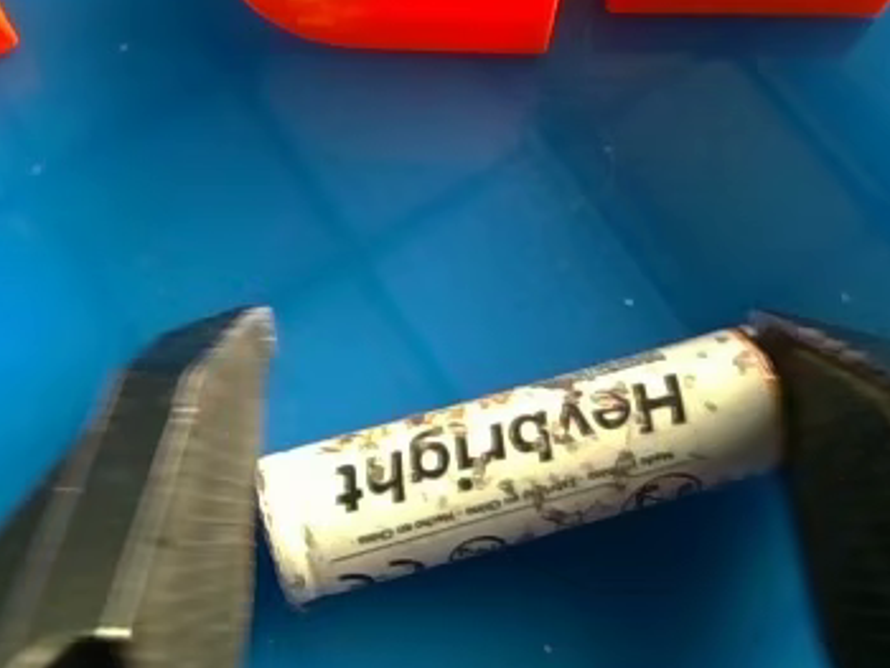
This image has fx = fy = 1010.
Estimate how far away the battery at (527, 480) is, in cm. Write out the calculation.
True size ≈ 1.4 cm
Opposite edges: (503, 392), (543, 534)
Size in pixels = √((543 - 503)² + (534 - 392)²) = 148 px
Depth = focal length × true size / size in pixels = 1010 × 1.4 / 148 = 9.6 cm
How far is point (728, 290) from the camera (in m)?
0.110
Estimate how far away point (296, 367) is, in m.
0.109
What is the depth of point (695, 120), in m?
0.117
